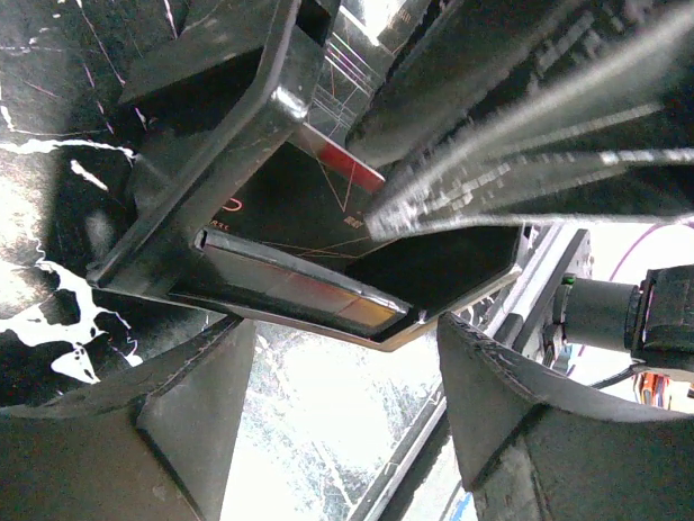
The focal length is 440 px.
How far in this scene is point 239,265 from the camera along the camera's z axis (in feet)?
0.365

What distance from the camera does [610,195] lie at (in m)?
0.106

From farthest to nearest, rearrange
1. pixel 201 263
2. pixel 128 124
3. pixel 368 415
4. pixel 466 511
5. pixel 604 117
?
1. pixel 466 511
2. pixel 368 415
3. pixel 128 124
4. pixel 201 263
5. pixel 604 117

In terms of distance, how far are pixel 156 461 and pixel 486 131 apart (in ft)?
0.277

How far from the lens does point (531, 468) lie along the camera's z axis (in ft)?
0.238

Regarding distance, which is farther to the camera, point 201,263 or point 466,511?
point 466,511

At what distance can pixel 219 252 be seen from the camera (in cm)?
10.5

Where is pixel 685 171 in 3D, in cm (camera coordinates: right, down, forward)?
(7.8, -2.0, 9.9)

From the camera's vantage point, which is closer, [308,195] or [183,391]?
[183,391]

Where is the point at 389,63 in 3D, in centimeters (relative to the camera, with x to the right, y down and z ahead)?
(1.7, -7.9, 17.6)

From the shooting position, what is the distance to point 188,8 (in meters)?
0.140

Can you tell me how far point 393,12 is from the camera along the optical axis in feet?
0.568

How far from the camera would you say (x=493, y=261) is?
0.156 m

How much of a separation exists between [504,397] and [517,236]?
0.269 ft

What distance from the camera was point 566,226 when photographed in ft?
1.420

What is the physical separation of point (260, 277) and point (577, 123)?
0.082m

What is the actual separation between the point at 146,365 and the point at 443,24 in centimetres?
9.8

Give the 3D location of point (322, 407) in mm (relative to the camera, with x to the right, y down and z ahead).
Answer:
(-11, 68, 202)

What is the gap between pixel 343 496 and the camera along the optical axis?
0.718ft

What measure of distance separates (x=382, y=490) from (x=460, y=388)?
0.535 feet

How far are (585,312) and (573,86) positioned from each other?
1.209ft

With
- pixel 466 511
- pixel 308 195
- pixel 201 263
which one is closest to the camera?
pixel 201 263

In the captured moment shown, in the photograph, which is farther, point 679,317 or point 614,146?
point 679,317
